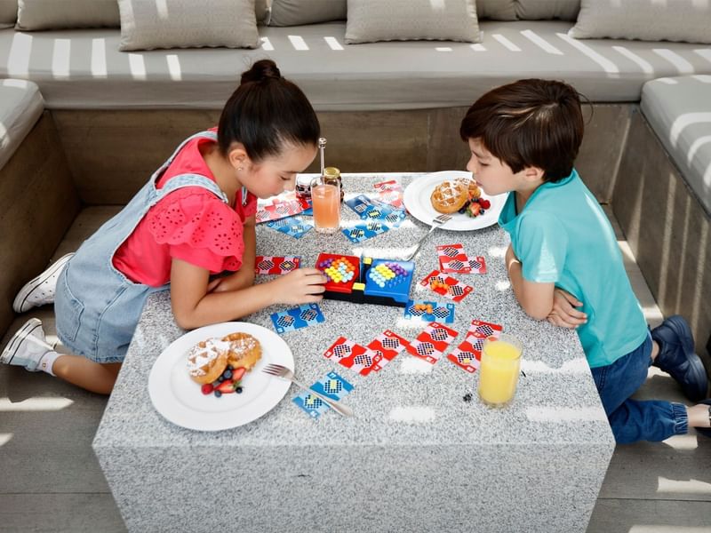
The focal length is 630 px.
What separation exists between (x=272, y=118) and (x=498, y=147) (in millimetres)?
458

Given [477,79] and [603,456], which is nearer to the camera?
[603,456]

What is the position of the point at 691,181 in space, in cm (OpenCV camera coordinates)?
(105, -27, 196)

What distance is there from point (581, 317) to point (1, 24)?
268 centimetres

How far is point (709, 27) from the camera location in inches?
98.7

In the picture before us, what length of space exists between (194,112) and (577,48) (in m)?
1.56

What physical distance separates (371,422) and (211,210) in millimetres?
533

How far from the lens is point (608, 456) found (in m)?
1.09

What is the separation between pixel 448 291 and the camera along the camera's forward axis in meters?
1.38

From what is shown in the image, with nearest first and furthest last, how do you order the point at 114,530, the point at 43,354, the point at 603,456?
the point at 603,456
the point at 114,530
the point at 43,354

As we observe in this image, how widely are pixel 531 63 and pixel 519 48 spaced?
0.16 metres

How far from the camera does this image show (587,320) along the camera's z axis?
4.46 feet

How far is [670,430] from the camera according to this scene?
1.58 metres

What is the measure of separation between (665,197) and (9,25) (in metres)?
2.74

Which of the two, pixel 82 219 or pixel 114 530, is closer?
pixel 114 530

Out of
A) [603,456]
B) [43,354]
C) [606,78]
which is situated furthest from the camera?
[606,78]

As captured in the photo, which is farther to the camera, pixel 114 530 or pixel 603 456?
pixel 114 530

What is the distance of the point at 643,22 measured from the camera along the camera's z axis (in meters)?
2.54

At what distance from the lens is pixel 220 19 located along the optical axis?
251cm

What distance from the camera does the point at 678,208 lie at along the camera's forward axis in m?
2.05

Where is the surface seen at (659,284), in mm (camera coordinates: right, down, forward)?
(1035, 62, 2135)

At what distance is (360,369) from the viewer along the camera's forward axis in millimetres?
1200

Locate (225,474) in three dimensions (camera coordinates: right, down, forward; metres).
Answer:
(-0.24, 0.38, 1.13)
